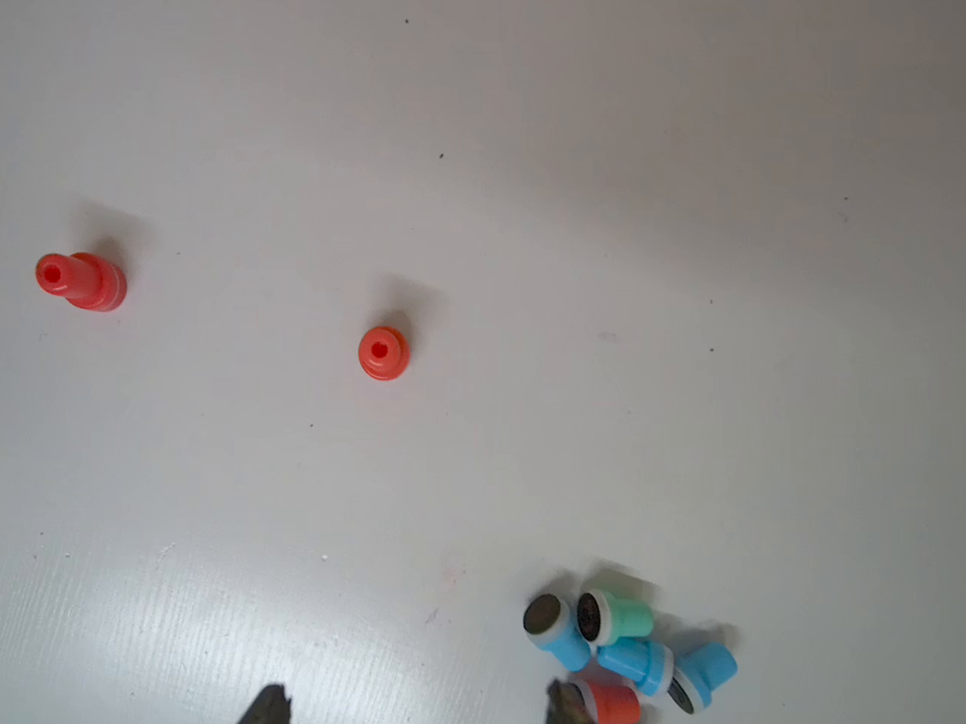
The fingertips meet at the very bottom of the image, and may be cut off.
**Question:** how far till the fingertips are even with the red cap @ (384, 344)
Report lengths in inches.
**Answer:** Roughly 6.6 in

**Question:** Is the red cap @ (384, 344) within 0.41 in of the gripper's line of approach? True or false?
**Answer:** False

